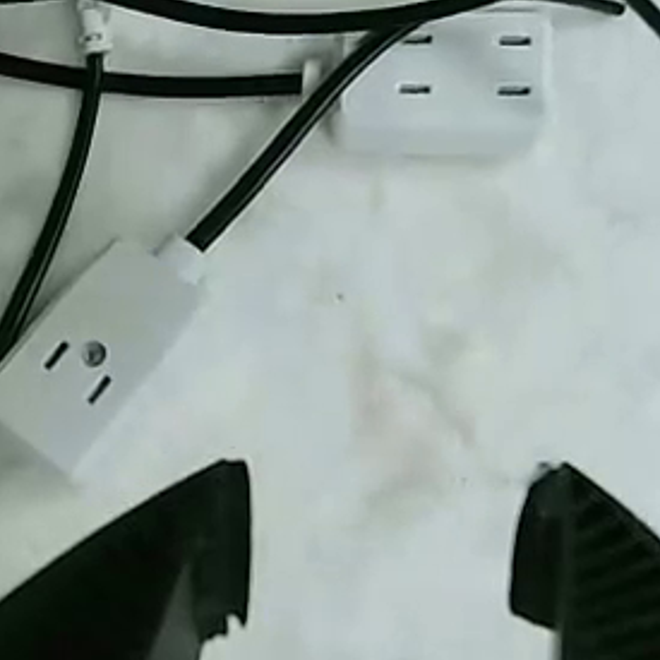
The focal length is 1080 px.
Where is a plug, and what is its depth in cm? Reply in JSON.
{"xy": [92, 351], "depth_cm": 23.0}
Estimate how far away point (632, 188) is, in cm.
25.6
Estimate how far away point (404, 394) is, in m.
0.25
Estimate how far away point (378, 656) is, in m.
0.24
